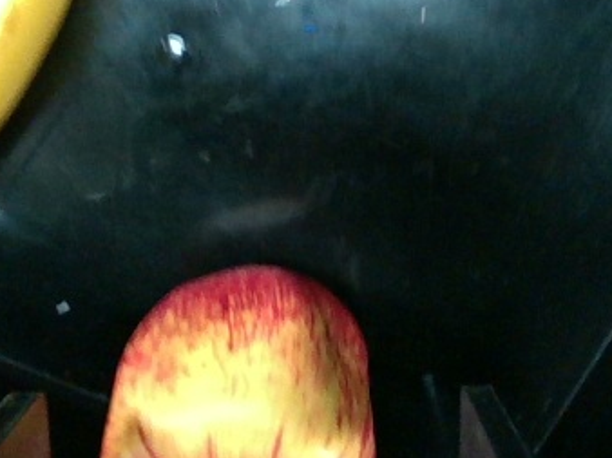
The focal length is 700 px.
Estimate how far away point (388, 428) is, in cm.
21.8
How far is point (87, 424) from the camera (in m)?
0.209
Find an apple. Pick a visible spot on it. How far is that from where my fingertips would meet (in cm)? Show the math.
Where the fingertips would meet: at (258, 405), depth ≈ 16.4 cm
Apple: at (238, 431), depth ≈ 14.3 cm
Forward = object depth - fingertip depth = 14.3 - 16.4 = -2.1 cm
Right of the fingertips ≈ -0.3 cm
Down from the fingertips ≈ -0.3 cm
Total distance = sqrt(forward^2 + right^2 + down^2) = sqrt((-2.1)^2 + (-0.3)^2 + (-0.3)^2) = 2.1 cm
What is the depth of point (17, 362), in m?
0.215
